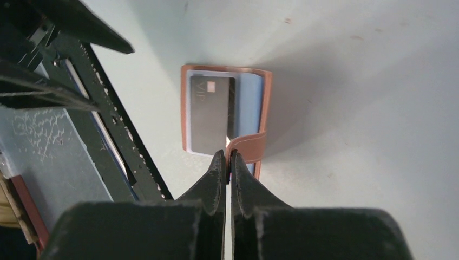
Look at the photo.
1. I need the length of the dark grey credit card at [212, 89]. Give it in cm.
8 centimeters.
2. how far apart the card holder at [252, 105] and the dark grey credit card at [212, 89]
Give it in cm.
5 centimeters.
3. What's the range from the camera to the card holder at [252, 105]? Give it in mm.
225 millimeters.
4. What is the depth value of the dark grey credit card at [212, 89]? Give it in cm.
24 centimeters.
